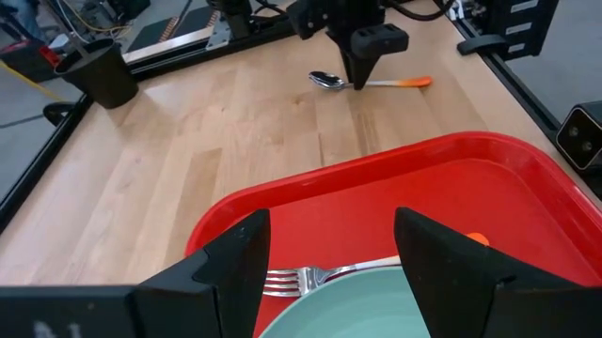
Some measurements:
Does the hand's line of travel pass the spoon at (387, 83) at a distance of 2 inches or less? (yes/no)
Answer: no
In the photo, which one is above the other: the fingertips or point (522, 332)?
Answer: the fingertips
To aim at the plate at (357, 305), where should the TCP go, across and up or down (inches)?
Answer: 1.2 inches right, 4.8 inches down
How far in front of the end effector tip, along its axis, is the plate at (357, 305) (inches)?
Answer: around 3.5 inches
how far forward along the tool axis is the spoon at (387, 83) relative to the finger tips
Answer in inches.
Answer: around 13.6 inches
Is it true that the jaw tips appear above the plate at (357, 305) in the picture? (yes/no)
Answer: yes
